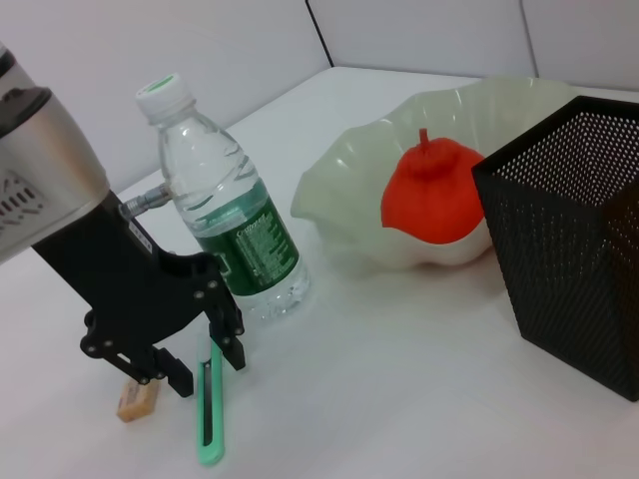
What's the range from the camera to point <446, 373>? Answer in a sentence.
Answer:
Looking through the camera, point <446, 373> is about 334 millimetres away.
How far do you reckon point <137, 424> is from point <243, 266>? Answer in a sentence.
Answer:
The vector from point <137, 424> to point <243, 266> has a length of 125 millimetres.
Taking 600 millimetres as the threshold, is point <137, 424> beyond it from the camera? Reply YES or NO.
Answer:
NO.
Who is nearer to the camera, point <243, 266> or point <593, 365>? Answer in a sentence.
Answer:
The nearer to the camera, of point <243, 266> and point <593, 365>, is point <593, 365>.
